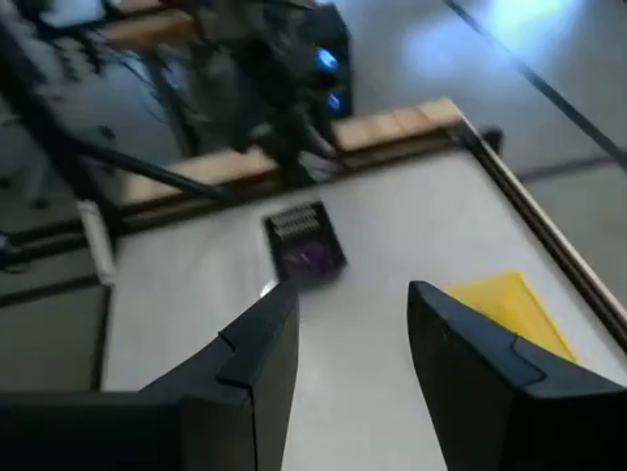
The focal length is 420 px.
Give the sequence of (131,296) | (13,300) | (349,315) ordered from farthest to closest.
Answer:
(13,300), (131,296), (349,315)

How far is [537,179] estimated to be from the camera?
1.887 metres

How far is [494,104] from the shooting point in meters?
2.285

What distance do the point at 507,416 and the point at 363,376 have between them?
1.783 feet

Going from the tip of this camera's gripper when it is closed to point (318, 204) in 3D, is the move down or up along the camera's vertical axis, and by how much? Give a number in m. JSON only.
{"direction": "up", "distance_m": 0.072}

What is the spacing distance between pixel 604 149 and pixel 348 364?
196.5cm

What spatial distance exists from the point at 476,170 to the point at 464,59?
2171 mm

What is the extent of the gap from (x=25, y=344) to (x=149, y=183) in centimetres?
36.4

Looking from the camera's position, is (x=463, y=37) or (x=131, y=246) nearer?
(x=131, y=246)

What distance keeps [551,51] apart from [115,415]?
3.103 metres

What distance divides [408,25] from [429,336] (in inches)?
132.35

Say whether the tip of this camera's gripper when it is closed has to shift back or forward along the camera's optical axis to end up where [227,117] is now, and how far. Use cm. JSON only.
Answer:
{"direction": "forward", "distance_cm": 41.6}

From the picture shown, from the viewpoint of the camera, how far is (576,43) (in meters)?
2.542

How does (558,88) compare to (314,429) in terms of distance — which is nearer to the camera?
(314,429)

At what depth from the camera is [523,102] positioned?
2254mm

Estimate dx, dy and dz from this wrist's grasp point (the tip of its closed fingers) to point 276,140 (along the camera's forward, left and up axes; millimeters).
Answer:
(457, 62, 144)

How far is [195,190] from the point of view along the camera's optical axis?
0.820m

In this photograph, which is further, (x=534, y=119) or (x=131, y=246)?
(x=534, y=119)

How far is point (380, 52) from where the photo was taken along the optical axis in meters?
2.823

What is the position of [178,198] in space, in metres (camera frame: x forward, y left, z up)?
(0.856, 0.270, 0.075)

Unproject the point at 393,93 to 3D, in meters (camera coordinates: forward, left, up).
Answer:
(2.493, -0.476, 0.839)

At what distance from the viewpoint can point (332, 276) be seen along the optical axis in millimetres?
691

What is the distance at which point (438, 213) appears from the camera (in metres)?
0.739

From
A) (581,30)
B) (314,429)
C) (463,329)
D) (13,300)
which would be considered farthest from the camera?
(581,30)

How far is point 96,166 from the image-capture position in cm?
79.7

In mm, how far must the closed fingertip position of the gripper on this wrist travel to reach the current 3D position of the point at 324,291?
570

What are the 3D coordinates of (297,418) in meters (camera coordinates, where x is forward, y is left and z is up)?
(0.557, 0.021, -0.239)
